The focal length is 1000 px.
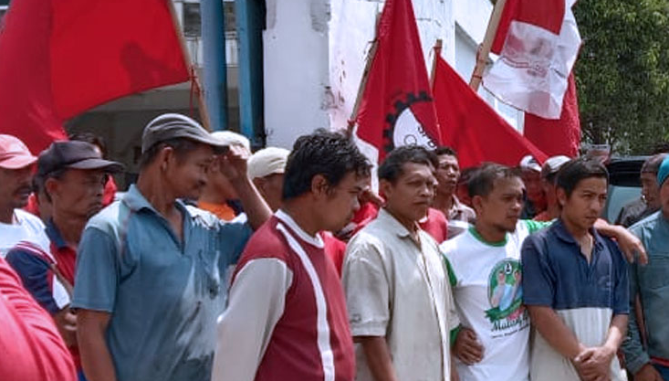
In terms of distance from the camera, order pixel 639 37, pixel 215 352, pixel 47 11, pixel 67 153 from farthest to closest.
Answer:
pixel 639 37 → pixel 47 11 → pixel 67 153 → pixel 215 352

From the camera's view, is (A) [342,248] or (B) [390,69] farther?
(B) [390,69]

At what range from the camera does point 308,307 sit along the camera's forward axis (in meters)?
3.39

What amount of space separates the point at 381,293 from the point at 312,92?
2963 mm

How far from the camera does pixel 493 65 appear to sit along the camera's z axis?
6.56 m

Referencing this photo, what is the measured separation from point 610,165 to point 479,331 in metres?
2.19

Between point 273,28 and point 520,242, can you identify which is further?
point 273,28

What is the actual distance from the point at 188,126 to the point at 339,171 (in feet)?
1.89

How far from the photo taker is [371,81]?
19.9 feet

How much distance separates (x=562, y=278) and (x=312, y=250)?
157cm

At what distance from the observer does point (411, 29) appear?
6143 mm

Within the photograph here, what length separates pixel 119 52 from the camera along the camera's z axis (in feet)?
16.9

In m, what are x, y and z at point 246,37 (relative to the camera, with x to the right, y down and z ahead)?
(-0.61, -1.07, 7.10)

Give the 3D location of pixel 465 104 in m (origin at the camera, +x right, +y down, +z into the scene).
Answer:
(0.85, -0.56, 6.51)

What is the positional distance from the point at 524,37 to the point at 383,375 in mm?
3253

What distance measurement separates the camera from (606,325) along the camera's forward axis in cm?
457

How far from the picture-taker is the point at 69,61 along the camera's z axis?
16.8ft

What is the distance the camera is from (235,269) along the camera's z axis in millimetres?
3535

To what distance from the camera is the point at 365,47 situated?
775 cm

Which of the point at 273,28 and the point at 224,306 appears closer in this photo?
the point at 224,306

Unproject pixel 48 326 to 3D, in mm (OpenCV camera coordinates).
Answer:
(-371, 177, 1355)

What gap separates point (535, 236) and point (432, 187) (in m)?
0.66

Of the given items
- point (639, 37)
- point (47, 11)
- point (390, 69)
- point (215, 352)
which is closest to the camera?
point (215, 352)
